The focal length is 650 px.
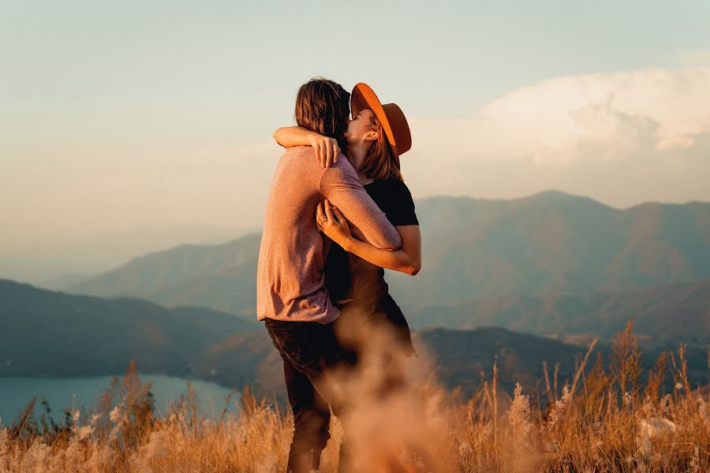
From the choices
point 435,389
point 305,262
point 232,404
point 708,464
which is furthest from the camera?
point 435,389

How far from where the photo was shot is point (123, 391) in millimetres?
5352

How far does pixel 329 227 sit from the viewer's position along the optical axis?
8.10 feet

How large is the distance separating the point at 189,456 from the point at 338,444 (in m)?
0.93

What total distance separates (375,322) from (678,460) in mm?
2486

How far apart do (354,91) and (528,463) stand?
2.05m

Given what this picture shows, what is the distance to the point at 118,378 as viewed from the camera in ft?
17.3

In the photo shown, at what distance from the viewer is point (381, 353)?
2.62m

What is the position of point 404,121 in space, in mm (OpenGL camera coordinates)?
(210, 489, -2771)

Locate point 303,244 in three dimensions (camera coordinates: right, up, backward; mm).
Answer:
(-202, -32, -2541)

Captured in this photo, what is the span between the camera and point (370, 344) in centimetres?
263

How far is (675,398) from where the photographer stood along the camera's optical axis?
497 centimetres

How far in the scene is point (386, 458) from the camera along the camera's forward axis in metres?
2.74

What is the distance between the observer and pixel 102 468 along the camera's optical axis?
3.65m

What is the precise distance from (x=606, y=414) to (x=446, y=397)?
1155 millimetres

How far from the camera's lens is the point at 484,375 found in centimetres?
483

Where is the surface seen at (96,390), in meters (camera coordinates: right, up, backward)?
(-1.99, -1.19, -5.00)

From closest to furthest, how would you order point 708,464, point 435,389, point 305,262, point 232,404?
point 305,262 < point 708,464 < point 232,404 < point 435,389

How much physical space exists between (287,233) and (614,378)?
336cm

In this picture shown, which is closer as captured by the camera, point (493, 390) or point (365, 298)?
point (365, 298)

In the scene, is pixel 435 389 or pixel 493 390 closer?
pixel 493 390

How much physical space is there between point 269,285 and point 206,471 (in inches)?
64.1

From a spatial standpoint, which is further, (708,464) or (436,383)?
(436,383)
